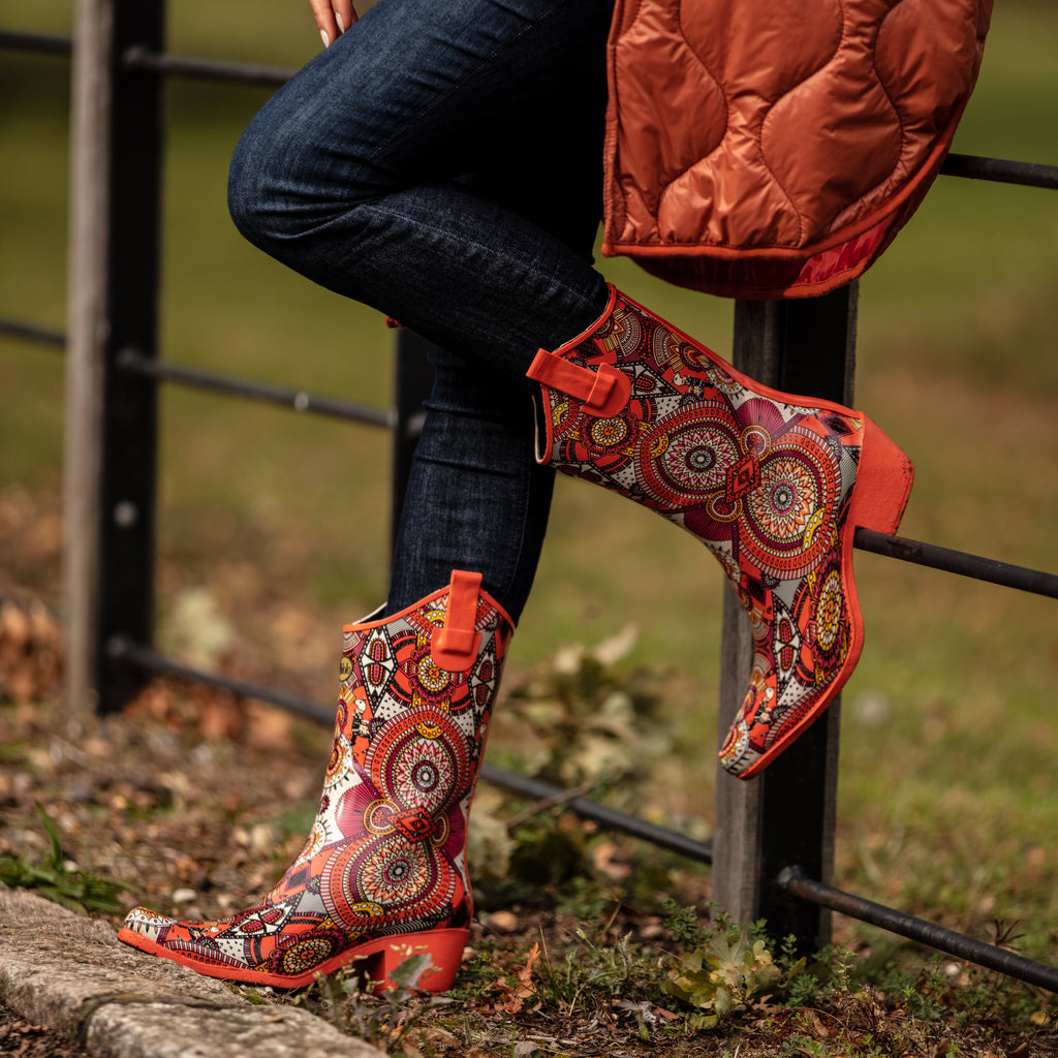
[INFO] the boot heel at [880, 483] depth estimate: 1.76 m
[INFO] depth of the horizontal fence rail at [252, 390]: 2.43 m
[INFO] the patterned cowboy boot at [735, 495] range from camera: 1.74 m
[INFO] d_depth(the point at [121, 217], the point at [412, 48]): 0.93 m
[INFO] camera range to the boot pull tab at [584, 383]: 1.69 m
